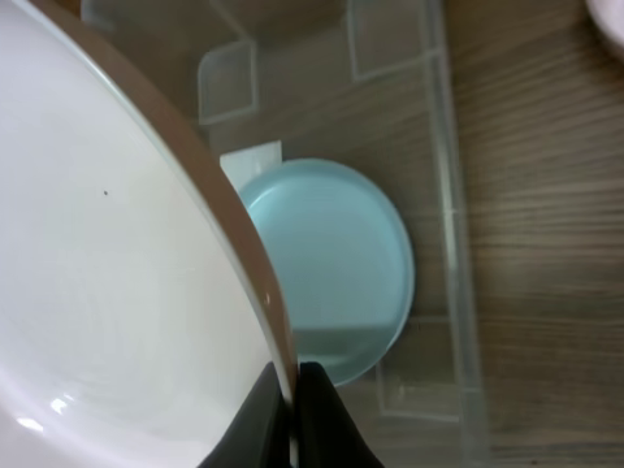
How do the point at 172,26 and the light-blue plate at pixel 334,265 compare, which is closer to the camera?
the light-blue plate at pixel 334,265

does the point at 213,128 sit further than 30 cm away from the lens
yes

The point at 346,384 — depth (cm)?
35.8 cm

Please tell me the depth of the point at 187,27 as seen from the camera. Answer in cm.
47.0 cm

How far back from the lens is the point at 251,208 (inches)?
15.0 in

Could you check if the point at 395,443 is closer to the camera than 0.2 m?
no

